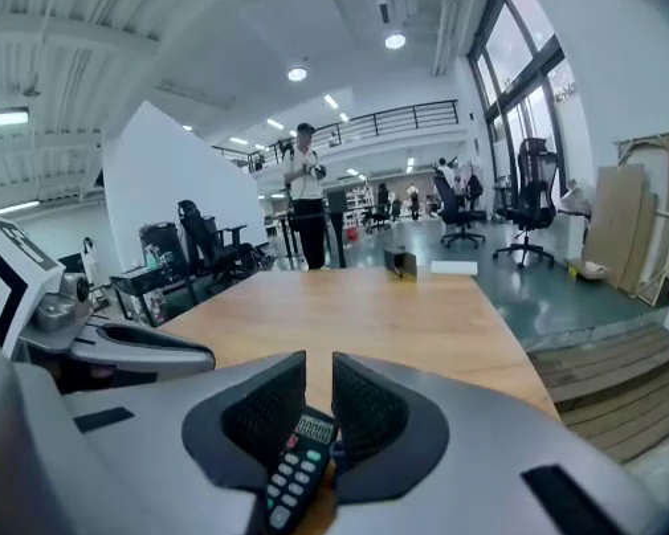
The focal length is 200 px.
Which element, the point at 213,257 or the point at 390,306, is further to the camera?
the point at 213,257

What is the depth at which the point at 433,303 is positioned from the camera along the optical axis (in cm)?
51.3

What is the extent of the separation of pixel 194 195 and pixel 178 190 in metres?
0.370

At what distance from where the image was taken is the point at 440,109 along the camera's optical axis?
464.9 cm

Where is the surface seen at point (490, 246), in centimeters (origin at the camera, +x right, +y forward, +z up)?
(218.3, 242.0, 26.5)

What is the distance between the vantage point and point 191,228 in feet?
5.866

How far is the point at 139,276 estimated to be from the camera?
109.3 cm

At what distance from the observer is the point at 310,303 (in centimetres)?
62.5

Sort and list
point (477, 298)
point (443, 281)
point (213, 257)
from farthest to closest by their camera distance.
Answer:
point (213, 257) → point (443, 281) → point (477, 298)

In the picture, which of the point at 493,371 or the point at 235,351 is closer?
the point at 493,371

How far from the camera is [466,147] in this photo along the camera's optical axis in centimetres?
459.6

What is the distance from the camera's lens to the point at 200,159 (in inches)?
132.43

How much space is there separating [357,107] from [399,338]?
713.8cm

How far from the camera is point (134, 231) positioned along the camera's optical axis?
2.046m

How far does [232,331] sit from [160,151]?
155.96 inches

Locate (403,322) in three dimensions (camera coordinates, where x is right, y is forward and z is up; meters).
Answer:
(0.164, 0.459, -0.131)

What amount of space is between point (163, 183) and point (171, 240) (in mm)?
1054
